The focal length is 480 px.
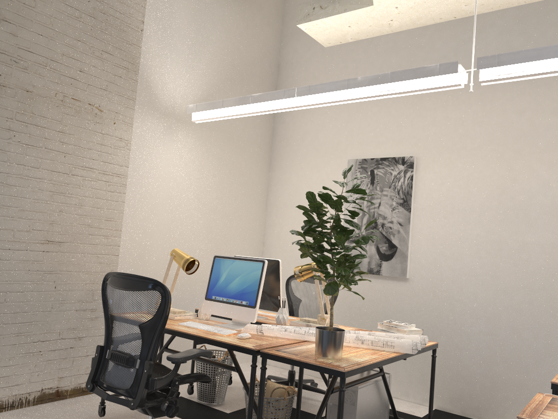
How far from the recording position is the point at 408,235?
4.65 meters

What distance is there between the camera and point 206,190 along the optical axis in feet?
16.3

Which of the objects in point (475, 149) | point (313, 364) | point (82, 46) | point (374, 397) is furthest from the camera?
point (475, 149)

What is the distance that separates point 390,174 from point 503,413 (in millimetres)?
2340

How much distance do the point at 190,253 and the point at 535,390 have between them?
10.7 ft

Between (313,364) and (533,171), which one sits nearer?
(313,364)

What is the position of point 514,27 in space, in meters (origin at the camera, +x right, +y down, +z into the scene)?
(2.11, -1.70, 4.32)

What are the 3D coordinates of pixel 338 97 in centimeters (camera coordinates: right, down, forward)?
(43, -85, 346)

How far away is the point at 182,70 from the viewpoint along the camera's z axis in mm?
4671

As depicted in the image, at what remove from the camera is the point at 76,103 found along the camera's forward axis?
12.5ft

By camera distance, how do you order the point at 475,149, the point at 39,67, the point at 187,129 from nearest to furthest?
the point at 39,67 < the point at 475,149 < the point at 187,129

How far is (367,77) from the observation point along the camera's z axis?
3259mm

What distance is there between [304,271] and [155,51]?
245 cm

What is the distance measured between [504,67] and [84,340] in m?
3.61

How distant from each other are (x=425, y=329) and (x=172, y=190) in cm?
271

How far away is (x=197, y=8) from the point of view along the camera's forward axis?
481cm

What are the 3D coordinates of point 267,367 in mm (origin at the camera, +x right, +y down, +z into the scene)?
(-124, 1676, 5368)

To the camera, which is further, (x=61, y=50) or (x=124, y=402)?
(x=61, y=50)

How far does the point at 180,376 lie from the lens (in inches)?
103

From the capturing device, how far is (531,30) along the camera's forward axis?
13.9ft

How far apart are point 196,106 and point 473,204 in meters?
2.63

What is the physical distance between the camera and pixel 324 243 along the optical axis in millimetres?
5250
